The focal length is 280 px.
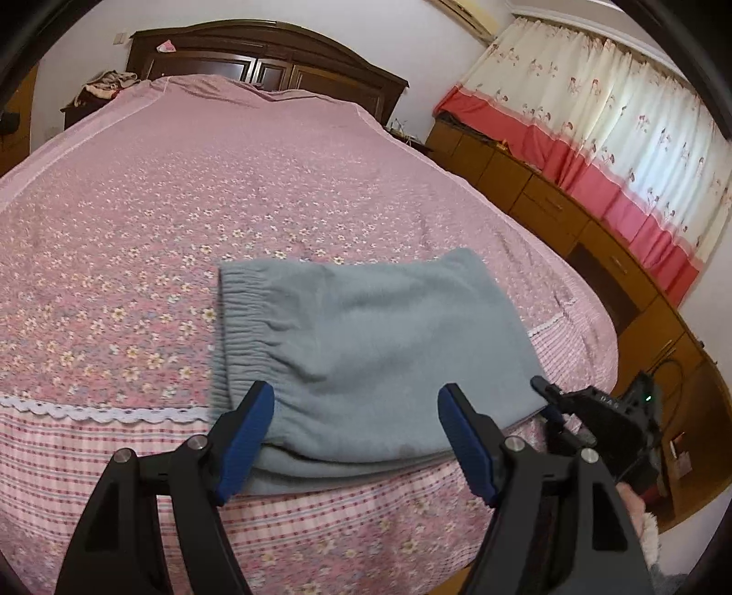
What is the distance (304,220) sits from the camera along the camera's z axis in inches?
13.39

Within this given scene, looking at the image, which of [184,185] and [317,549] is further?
[184,185]

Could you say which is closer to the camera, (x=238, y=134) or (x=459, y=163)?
(x=238, y=134)

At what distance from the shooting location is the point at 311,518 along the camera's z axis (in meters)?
0.134

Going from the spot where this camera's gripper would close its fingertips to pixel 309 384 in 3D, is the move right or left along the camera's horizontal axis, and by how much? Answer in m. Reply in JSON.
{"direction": "left", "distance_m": 0.028}

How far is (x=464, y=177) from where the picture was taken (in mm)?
1885

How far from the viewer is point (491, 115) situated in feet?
5.438

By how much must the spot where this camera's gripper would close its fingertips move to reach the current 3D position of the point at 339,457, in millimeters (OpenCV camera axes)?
(-8, 54, 25)

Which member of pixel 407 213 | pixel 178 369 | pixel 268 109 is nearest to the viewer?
pixel 178 369

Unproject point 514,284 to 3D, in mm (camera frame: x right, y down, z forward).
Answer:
(291, -48, 448)

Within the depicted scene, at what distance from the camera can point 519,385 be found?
25.5cm

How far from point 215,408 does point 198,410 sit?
0.038ft

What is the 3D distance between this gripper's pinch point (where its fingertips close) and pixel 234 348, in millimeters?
88

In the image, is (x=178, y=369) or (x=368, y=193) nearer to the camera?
(x=178, y=369)

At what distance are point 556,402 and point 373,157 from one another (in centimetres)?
76.1

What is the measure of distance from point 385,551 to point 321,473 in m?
0.070

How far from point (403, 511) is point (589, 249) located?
5.657 feet

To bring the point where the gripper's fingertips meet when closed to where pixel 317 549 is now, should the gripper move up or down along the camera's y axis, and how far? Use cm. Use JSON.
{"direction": "down", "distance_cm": 10.4}

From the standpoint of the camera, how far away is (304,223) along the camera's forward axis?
33.4 centimetres

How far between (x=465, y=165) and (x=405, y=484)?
226.4 centimetres

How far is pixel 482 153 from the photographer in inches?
67.35

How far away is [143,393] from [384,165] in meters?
0.748

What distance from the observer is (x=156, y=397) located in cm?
14.1

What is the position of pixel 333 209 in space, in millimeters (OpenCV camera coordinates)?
(-29, -148, 390)

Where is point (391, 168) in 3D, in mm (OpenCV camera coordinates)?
(107, -398, 707)

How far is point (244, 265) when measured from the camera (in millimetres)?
211

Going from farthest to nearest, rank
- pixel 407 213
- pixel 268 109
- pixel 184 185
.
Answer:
pixel 268 109, pixel 407 213, pixel 184 185
